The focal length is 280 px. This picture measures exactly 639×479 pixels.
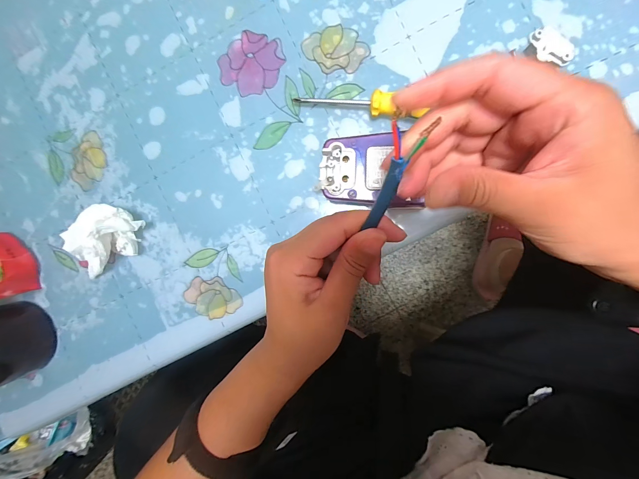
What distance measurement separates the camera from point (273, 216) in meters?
0.29

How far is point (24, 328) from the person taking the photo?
30.7 centimetres

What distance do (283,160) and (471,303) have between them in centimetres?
62.9

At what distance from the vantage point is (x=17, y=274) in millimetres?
304

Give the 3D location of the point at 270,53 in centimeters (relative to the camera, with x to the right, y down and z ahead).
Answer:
(-4.8, -18.4, 27.9)

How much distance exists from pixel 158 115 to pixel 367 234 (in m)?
0.27

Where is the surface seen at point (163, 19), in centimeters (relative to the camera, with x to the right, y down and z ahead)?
(-16.1, -22.8, 29.1)

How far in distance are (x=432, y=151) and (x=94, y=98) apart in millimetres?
357

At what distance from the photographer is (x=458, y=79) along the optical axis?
0.13m

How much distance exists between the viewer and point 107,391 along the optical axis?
32.9 cm

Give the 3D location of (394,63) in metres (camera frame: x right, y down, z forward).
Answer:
(0.070, -0.164, 0.263)

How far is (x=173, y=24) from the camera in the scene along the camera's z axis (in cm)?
29.0

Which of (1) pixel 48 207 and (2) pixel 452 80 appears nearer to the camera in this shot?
(2) pixel 452 80

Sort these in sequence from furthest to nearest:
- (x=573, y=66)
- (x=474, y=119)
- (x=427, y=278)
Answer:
(x=427, y=278)
(x=573, y=66)
(x=474, y=119)

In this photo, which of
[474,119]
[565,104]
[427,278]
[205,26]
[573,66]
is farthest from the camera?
[427,278]

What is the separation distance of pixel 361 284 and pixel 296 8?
55.9 centimetres

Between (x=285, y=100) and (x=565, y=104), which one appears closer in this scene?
(x=565, y=104)

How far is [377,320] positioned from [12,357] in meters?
0.64

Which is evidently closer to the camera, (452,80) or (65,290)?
(452,80)

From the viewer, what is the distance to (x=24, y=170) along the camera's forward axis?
32.0 centimetres

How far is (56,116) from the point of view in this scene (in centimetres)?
31.1

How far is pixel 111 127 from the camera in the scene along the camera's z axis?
0.990 feet

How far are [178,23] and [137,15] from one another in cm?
4.9
